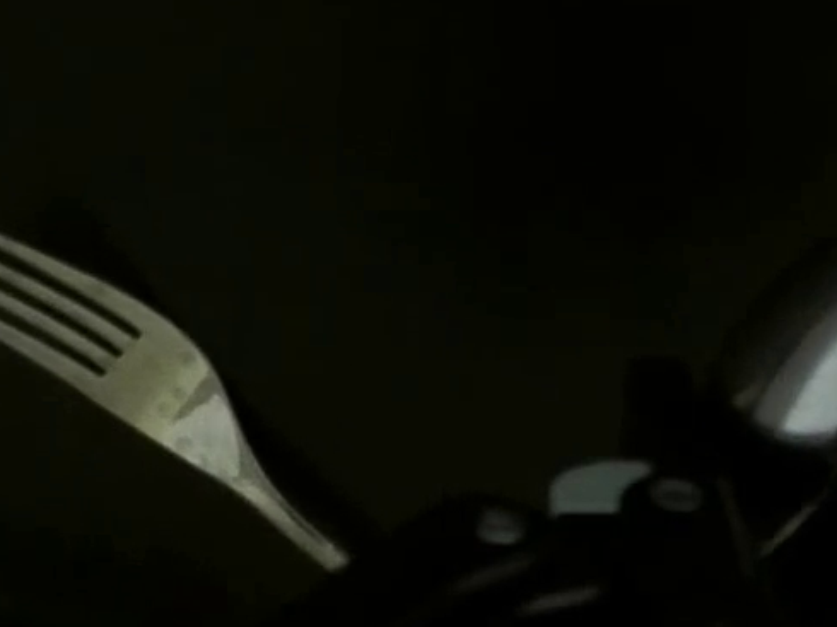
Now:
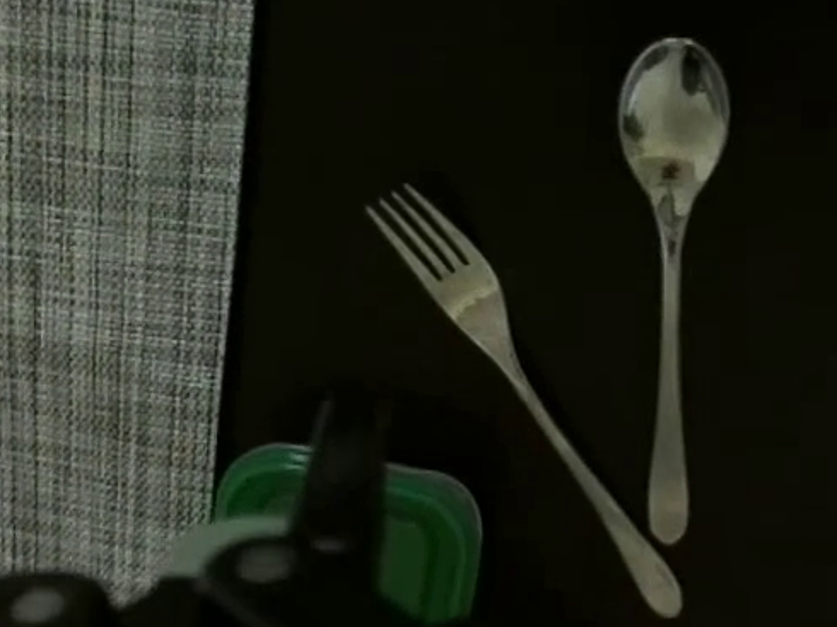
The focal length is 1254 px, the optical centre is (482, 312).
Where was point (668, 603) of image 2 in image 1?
out of view
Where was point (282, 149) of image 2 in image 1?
out of view
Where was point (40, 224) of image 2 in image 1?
out of view
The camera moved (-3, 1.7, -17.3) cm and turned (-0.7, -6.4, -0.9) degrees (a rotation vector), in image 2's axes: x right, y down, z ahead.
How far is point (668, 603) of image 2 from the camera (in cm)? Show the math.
In image 1: out of view, so can't triangulate
Depth ≈ 44.6 cm
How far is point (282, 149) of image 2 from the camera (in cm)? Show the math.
In image 1: out of view, so can't triangulate
Depth ≈ 41.7 cm
